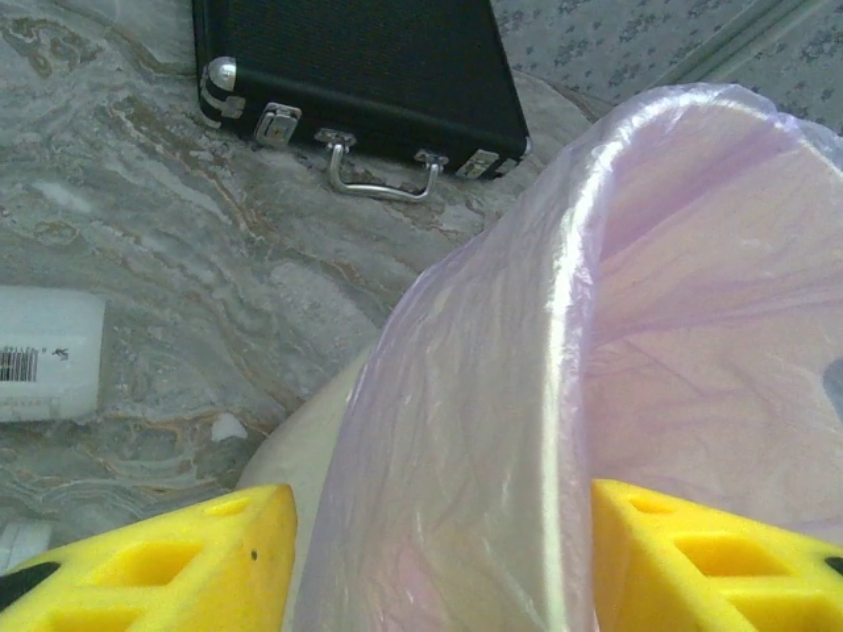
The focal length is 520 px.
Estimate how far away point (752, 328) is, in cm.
23.4
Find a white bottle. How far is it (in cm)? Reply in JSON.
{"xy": [48, 356], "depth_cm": 23.6}
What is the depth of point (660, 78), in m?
0.766
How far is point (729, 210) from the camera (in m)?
0.195
